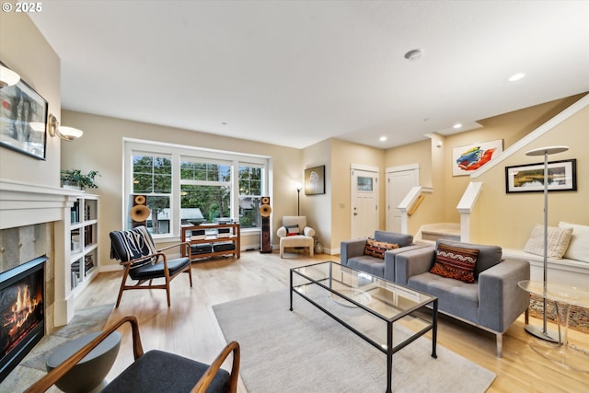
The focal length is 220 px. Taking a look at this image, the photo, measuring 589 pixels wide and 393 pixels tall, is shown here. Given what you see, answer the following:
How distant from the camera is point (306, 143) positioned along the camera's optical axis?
17.3 ft

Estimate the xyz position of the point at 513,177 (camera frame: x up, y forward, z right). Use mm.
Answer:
(291, 3236, 3287)

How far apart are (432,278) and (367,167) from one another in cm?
363

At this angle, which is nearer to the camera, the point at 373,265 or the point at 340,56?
the point at 340,56

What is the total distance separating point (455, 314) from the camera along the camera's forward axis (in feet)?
6.13

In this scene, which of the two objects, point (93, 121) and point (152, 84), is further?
point (93, 121)

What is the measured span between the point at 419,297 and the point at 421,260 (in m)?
0.74

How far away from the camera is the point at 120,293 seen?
7.75ft

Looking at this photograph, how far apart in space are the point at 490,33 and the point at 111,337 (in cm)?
364

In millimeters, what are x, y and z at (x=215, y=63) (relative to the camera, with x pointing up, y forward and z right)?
(1390, 2242, -820)

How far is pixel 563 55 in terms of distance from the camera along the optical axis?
7.02 ft

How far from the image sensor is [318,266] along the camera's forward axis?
2695 mm

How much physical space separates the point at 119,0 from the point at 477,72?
3392mm

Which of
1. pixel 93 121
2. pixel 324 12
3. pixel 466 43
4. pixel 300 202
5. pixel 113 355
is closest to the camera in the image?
pixel 113 355

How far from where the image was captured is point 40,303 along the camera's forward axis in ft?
6.07

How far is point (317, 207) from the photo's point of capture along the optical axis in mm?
5219

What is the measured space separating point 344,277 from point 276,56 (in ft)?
7.97

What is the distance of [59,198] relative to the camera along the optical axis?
1998mm

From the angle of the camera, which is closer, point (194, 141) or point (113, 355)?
point (113, 355)

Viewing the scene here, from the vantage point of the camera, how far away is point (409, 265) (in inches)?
88.1

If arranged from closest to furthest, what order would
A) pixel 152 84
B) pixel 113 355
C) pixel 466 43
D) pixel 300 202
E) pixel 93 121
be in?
pixel 113 355 < pixel 466 43 < pixel 152 84 < pixel 93 121 < pixel 300 202

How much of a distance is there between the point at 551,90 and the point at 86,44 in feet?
17.8

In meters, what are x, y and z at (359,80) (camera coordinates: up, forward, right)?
(1.38, 2.55, 0.77)
